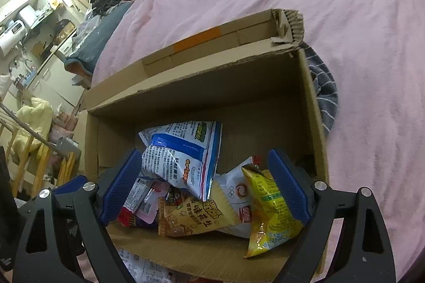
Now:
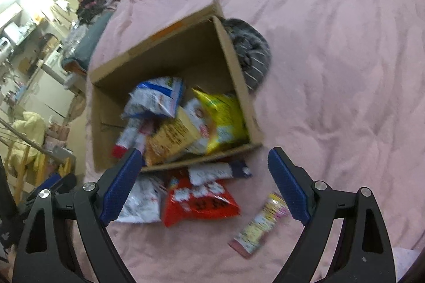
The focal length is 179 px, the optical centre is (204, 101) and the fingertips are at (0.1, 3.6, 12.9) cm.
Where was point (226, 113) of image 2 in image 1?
[284, 220]
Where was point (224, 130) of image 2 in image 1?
[280, 235]
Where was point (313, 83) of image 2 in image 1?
[386, 155]
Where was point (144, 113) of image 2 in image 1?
[159, 179]
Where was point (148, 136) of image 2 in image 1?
[162, 200]
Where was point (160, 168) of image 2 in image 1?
[178, 269]
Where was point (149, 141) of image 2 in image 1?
[164, 211]
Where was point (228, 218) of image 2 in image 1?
out of view
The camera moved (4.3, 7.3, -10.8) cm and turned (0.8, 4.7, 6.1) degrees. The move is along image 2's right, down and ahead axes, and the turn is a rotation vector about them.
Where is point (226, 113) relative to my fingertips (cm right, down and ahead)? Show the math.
In image 1: (284, 220)
Lens distortion: too large to triangulate
Depth ≈ 22.7 cm
Right of the camera = (x - centre x) * depth / focal length = (226 - 204) * 22.7 / 179 = 2.8 cm
Down from the camera = (y - centre y) * depth / focal length = (113 - 101) * 22.7 / 179 = 1.5 cm
From the fingertips = (right, down, depth) - fingertips = (2.8, 1.5, 22.7) - (0.1, 3.6, 12.9) = (2.7, -2.1, 9.8) cm
Would closing now pinch that exact spot? no
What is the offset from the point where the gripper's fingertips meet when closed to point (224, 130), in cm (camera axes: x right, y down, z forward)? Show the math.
In image 1: (280, 235)
Lens distortion: too large to triangulate
Depth ≈ 22.0 cm
Right of the camera = (x - centre x) * depth / focal length = (224 - 204) * 22.0 / 179 = 2.5 cm
Down from the camera = (y - centre y) * depth / focal length = (130 - 101) * 22.0 / 179 = 3.6 cm
From the fingertips = (right, down, depth) - fingertips = (2.5, 3.6, 22.0) - (0.1, 3.6, 12.9) = (2.4, 0.0, 9.1) cm
Would closing now pinch that exact spot? no
